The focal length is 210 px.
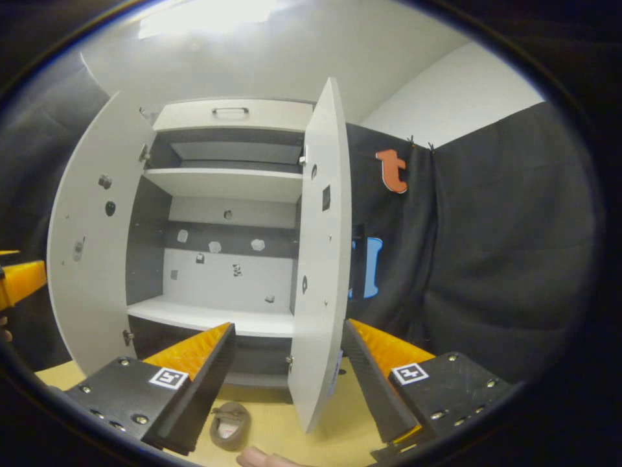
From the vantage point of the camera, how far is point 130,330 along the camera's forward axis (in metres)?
0.358

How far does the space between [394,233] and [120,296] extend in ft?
3.649

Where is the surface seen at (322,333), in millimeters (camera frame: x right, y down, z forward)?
(20, 152, 250)

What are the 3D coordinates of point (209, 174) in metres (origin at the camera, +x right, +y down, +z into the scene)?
(-0.279, -0.190, 0.510)

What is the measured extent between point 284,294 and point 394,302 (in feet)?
1.820

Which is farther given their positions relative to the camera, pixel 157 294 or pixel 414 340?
pixel 414 340

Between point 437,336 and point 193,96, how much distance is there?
2.887 metres

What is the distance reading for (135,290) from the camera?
1.446 ft

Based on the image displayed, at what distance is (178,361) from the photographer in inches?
2.94

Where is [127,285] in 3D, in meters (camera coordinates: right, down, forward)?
(-0.510, 0.165, 0.396)

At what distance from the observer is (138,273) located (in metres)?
0.464

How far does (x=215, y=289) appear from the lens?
68.5 cm

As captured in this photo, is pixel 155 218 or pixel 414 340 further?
pixel 414 340

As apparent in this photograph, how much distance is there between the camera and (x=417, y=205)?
994mm

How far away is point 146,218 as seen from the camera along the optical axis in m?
0.502

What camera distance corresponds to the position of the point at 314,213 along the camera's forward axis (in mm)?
374

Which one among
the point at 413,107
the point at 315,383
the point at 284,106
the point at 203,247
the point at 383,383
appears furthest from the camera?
the point at 413,107

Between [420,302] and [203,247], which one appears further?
[420,302]

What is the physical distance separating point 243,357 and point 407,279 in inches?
32.29

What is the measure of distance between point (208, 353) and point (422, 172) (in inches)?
50.07

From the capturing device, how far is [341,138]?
26.9cm

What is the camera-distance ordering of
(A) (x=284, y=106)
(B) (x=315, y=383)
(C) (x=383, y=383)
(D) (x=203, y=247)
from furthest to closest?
(D) (x=203, y=247), (A) (x=284, y=106), (B) (x=315, y=383), (C) (x=383, y=383)

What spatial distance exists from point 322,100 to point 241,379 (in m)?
0.818
